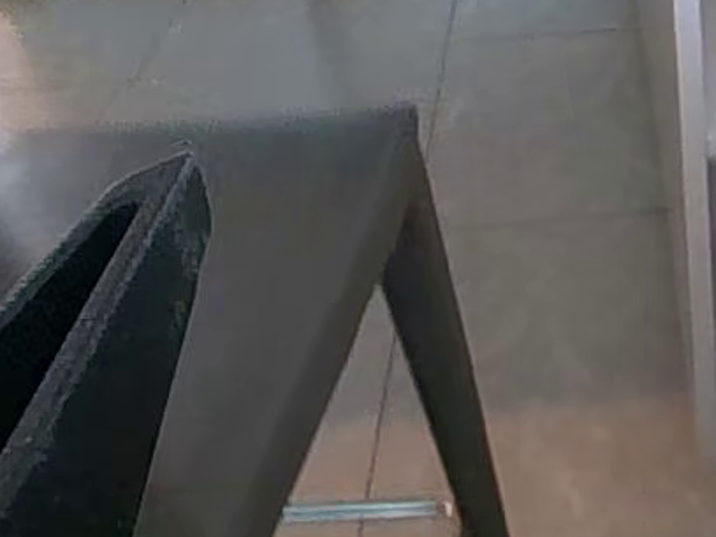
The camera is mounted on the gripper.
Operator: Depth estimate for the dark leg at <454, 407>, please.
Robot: 0.87m.
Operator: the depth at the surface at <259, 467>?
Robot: 0.49m.
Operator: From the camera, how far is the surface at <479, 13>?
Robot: 2.15m.
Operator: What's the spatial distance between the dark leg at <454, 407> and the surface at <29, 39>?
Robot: 1.81m.
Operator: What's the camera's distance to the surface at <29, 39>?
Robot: 2.43m.
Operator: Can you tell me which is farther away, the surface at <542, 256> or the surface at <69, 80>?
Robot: The surface at <69, 80>.
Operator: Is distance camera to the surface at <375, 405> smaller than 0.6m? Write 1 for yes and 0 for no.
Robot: 0
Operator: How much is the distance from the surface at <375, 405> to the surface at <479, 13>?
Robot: 1.04m.
